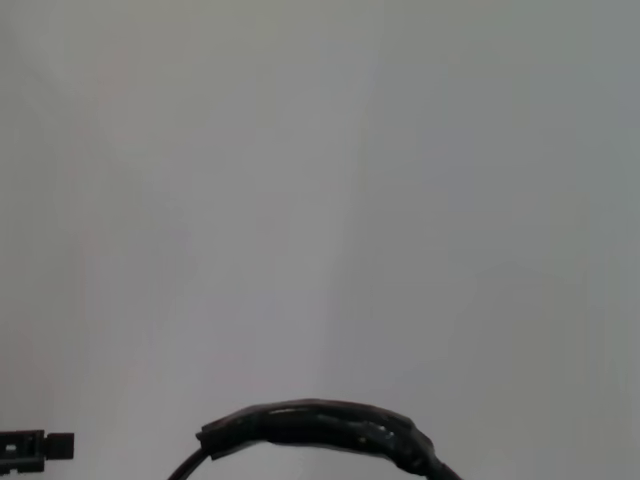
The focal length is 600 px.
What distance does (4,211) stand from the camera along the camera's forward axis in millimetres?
775

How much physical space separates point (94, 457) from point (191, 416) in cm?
16.0

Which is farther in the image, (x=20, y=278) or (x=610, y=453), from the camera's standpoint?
(x=20, y=278)

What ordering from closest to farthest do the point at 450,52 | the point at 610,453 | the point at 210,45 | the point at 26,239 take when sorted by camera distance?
the point at 610,453, the point at 450,52, the point at 210,45, the point at 26,239

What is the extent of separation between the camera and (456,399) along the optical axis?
0.447 m

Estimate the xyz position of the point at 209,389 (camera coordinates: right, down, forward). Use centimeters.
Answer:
(-11.6, 14.6, 59.9)

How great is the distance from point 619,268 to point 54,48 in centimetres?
69.2

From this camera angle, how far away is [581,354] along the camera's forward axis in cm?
39.8

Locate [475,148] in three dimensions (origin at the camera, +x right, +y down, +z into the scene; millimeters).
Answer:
(113, -71, 461)

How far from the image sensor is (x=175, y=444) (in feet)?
2.029

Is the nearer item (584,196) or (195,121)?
(584,196)

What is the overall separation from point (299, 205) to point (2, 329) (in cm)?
47.3

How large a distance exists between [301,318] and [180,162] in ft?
0.753

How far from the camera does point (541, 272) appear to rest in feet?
1.377

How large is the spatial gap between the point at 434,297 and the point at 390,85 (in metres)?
0.184

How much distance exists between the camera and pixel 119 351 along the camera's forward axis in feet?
2.226

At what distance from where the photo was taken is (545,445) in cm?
40.3

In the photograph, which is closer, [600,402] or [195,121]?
[600,402]

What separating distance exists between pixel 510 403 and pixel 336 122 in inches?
10.92

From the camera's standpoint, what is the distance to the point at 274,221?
0.573 meters

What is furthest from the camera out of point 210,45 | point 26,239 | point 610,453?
point 26,239

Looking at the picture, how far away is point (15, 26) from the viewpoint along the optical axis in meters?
0.736

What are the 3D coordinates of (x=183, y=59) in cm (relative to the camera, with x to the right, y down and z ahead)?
(-15.4, -19.5, 65.4)
